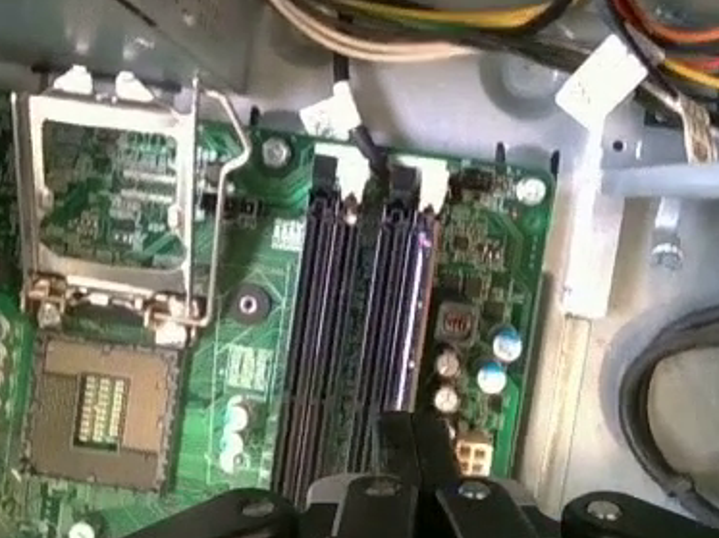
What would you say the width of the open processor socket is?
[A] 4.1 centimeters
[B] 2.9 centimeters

[A] 4.1 centimeters

